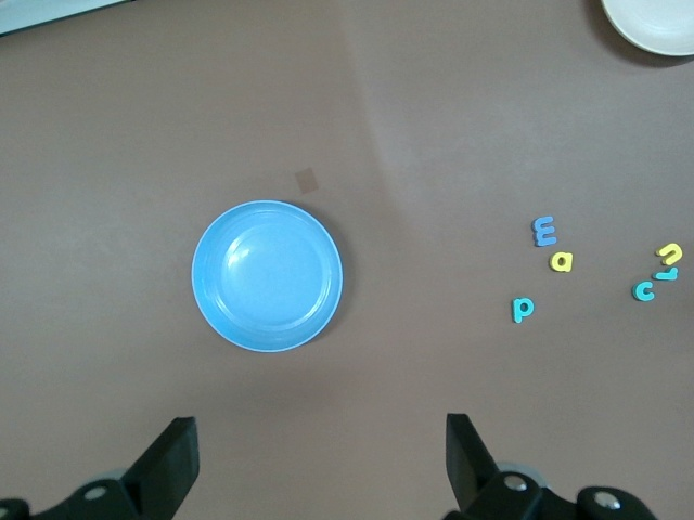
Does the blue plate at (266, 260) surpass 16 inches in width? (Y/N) N
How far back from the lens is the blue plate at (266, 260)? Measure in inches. Looks like 22.1 inches.
